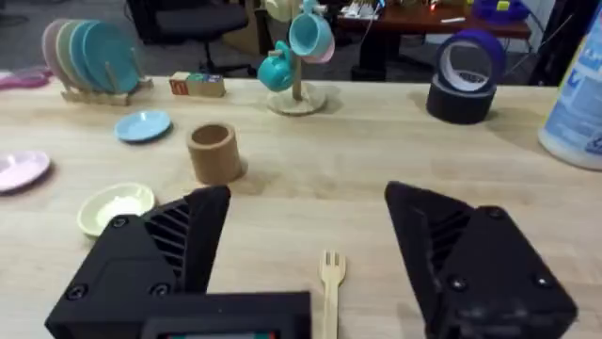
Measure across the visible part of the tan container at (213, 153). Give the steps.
Physical size ≈ 5.4 cm
Edges: (192, 160), (237, 148)
Size in pixels = √((237 − 192)² + (160 − 148)²) = 47 px
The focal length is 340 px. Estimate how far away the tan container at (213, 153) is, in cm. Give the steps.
Depth = focal length × physical size / size in pixels = 340 × 5.4 / 47 = 39.1 cm
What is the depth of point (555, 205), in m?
0.391
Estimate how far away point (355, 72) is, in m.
1.491
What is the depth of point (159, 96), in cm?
60.5
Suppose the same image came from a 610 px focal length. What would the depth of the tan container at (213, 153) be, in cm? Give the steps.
Depth = focal length × physical size / size in pixels = 610 × 5.4 / 47 = 70.1 cm
